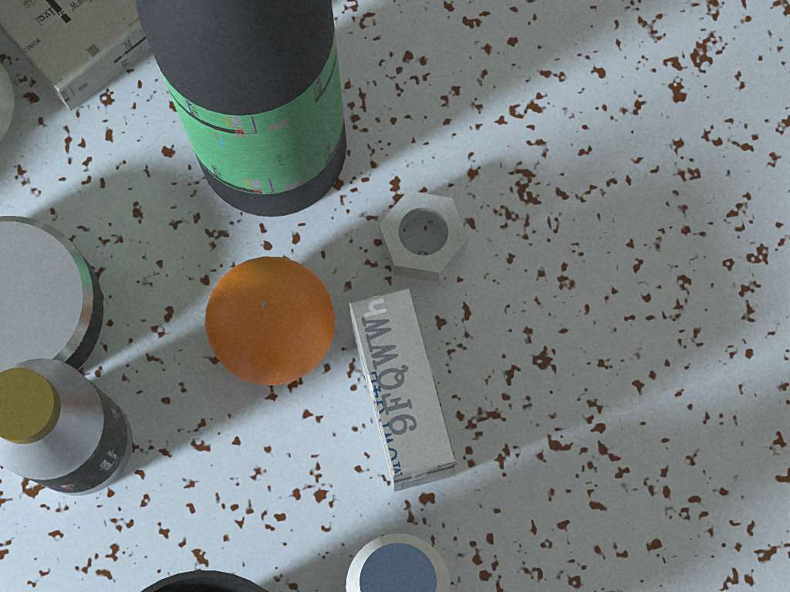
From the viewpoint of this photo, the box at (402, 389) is 66.9 cm away.
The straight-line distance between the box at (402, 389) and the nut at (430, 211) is 11.3 cm.
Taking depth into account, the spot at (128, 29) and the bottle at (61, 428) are 22.4 cm apart.
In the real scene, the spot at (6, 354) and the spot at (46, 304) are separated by 3.0 cm, point to point.
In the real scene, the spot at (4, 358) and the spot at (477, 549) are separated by 24.2 cm, point to point.
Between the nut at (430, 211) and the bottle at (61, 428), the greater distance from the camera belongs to the nut.
